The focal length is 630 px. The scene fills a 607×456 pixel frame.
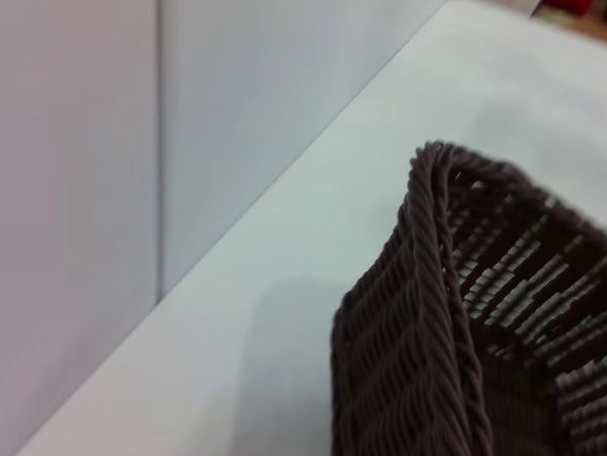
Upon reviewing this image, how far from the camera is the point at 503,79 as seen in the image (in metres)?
0.666

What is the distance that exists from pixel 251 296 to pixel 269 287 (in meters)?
0.014

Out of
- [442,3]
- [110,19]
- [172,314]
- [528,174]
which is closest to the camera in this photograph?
[110,19]

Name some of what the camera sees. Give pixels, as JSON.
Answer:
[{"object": "basket", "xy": [446, 324]}]

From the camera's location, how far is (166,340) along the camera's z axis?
374 mm

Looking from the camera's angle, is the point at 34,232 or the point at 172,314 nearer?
the point at 34,232

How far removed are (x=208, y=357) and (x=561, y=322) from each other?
0.211 metres

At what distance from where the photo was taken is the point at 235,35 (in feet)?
1.096

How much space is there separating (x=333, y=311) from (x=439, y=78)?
34.0 centimetres

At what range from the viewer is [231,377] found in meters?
0.362

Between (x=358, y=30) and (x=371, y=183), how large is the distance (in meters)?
0.127

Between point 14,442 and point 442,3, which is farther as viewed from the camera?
point 442,3

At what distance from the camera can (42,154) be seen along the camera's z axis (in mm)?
239

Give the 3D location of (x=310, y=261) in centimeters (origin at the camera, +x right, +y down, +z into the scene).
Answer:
(0.5, 2.3, 43.6)

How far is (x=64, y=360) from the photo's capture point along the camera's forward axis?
31.8 cm

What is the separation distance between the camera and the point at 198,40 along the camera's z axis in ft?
0.995

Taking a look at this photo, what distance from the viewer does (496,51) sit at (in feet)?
2.336

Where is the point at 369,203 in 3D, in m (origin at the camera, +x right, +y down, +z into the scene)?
(0.052, -0.019, 0.491)
